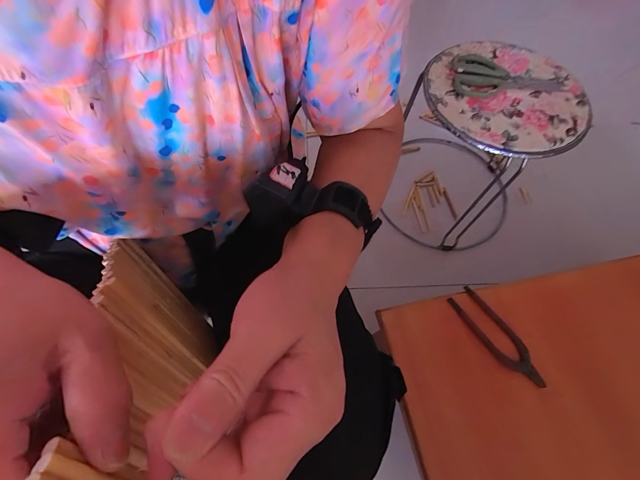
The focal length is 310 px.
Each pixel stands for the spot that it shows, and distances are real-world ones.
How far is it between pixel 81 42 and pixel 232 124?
0.089m

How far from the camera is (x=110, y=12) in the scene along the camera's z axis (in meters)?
0.143

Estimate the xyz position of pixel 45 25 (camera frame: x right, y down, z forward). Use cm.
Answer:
(-11.7, -9.2, 13.2)

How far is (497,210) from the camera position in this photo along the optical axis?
81.6cm

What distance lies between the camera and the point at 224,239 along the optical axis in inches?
14.24

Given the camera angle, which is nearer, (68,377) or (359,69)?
(68,377)

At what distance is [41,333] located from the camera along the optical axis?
4.96 inches

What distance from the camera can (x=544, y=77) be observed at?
568 millimetres

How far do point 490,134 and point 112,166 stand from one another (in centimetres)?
53.1

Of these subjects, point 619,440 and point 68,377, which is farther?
point 619,440

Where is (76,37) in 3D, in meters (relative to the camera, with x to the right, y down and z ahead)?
(-0.110, -0.091, 0.139)

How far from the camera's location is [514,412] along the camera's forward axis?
1.295 feet

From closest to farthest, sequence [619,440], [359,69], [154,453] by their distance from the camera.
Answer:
[154,453]
[359,69]
[619,440]

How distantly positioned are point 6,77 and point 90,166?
5.7 centimetres

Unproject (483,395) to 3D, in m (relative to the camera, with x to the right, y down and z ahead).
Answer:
(0.213, 0.203, 0.401)

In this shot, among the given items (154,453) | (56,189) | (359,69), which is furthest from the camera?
(359,69)

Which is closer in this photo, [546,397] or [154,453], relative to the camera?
[154,453]

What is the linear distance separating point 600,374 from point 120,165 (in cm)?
62.3

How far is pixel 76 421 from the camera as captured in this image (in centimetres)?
12.0

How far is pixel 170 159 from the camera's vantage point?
8.71 inches

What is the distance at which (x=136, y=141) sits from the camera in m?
0.205

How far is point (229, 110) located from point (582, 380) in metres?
0.569

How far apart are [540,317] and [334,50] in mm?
504
